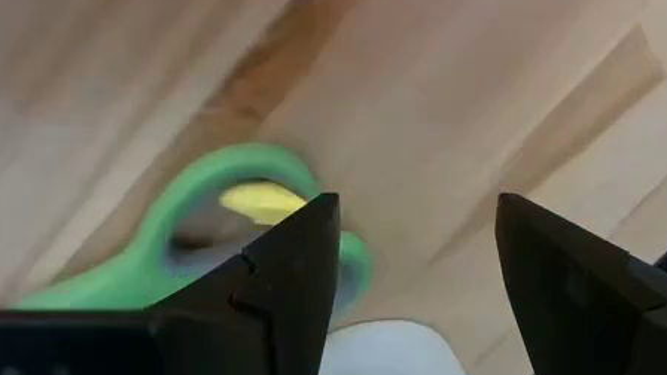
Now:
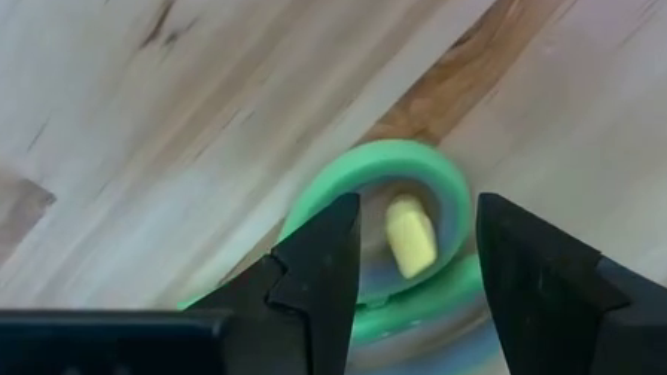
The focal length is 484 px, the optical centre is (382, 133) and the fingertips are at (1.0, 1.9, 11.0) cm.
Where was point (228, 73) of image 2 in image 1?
[35, 72]
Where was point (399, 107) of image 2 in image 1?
[221, 91]
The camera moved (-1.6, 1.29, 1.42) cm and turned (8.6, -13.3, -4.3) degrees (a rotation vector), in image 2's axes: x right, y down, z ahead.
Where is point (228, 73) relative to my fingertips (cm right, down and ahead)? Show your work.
Match in image 1: (35, 72)
Lens distortion: small
Corrected for the turn = (35, 72) rotated by (-8.6, 13.3, 4.3) degrees = (188, 130)
Shift in y = 130 - 73 = 57 px
Pixels from centre = 130 - 133 = -3 px
Depth = (focal length · move down - pixels from centre · move ahead) / shift = (484 · 1.29 - (-3) · 1.42) / 57 = (624.36 - (-4.26)) / 57 = 628.62 / 57 = 11.0 cm
Right of the camera = (x - centre x) · depth / focal length = (228 - 382) · 11.0 / 484 = -3.5 cm
Down from the camera = (y - centre y) · depth / focal length = (73 - 133) · 11.0 / 484 = -1.4 cm
From the fingertips = (right, down, depth) - fingertips = (-3.5, -1.4, 11.0) - (1.0, 1.9, 11.0) = (-4.5, -3.3, 0.0) cm
Between the fingers? no
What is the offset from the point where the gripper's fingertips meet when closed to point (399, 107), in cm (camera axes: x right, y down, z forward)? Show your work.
Match in image 1: (221, 91)
Lens distortion: small
Corrected for the turn = (221, 91) rotated by (-8.6, 13.3, 4.3) degrees = (340, 157)
Shift in x = 340 - 399 = -59 px
Pixels from centre = 340 - 382 = -42 px
Depth = (focal length · move right - pixels from centre · move ahead) / shift = (484 · (-1.6) - (-42) · 1.42) / (-59) = (-774.4 - (-59.64)) / (-59) = -714.76 / (-59) = 12.1 cm
Right of the camera = (x - centre x) · depth / focal length = (399 - 382) · 12.1 / 484 = 0.4 cm
Down from the camera = (y - centre y) · depth / focal length = (107 - 133) · 12.1 / 484 = -0.6 cm
From the fingertips = (right, down, depth) - fingertips = (0.4, -0.6, 12.1) - (1.0, 1.9, 11.0) = (-0.6, -2.5, 1.1) cm
Between the fingers? no
